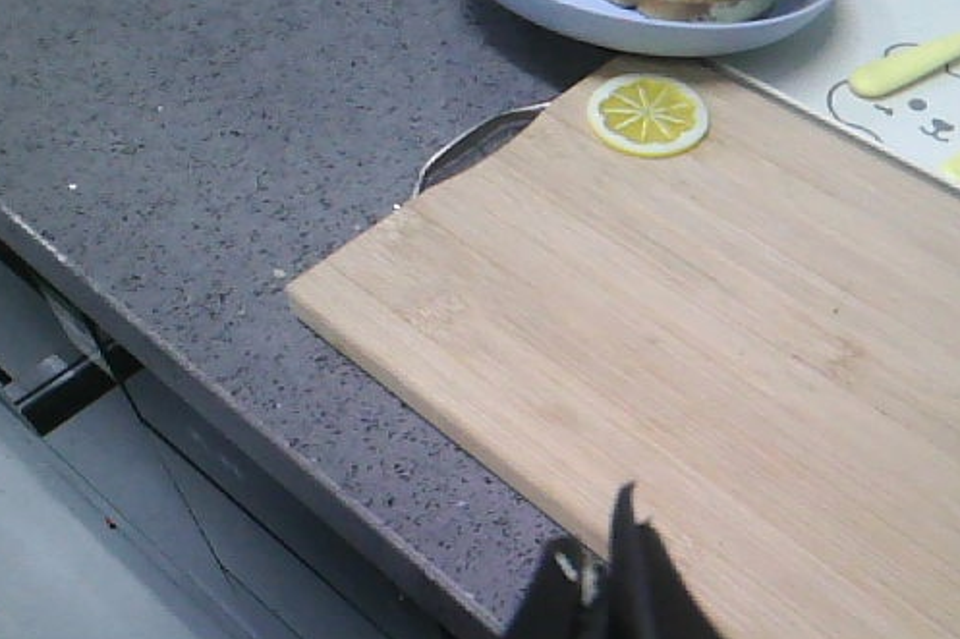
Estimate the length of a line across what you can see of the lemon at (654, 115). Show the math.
Real span ≈ 5.7 cm
Opposite edges: (588, 115), (707, 115)
Span in the image = 707 - 588 = 119 px
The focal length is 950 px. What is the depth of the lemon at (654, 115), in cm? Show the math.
Depth = focal length × real span / span in the image = 950 × 5.7 / 119 = 45.5 cm
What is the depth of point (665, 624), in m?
0.090
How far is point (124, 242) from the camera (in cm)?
40.4
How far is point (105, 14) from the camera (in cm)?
49.9
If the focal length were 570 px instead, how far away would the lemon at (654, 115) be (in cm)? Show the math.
Depth = focal length × real span / span in the image = 570 × 5.7 / 119 = 27.3 cm
